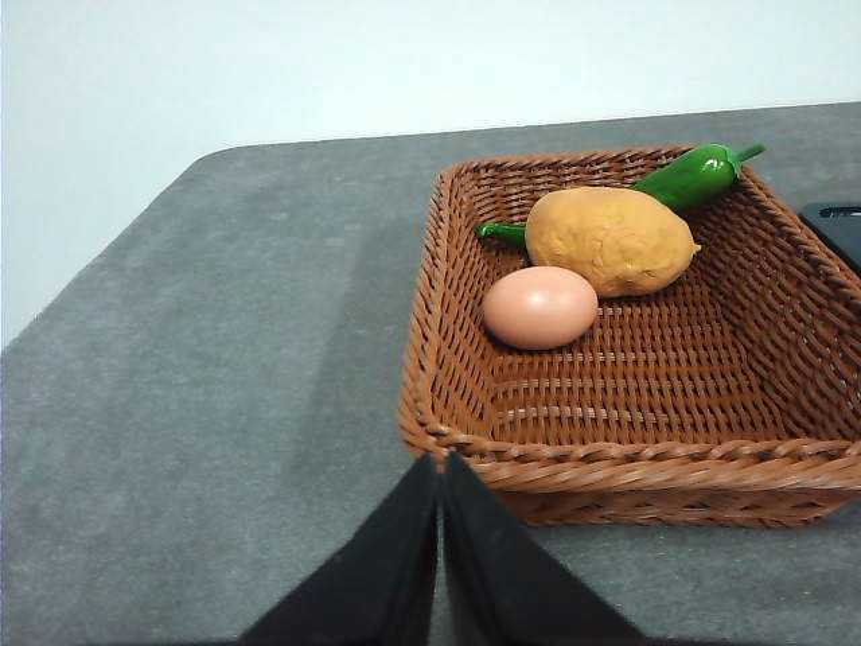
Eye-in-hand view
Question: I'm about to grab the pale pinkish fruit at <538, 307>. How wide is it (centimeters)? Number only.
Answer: 4

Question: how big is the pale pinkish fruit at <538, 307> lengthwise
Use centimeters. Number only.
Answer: 6

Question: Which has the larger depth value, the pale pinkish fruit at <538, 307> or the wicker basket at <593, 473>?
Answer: pale pinkish fruit

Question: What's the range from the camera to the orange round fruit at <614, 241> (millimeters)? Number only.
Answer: 325

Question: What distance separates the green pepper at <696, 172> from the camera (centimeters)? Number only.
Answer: 37

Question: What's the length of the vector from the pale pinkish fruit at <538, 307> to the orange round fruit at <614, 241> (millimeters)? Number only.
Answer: 59

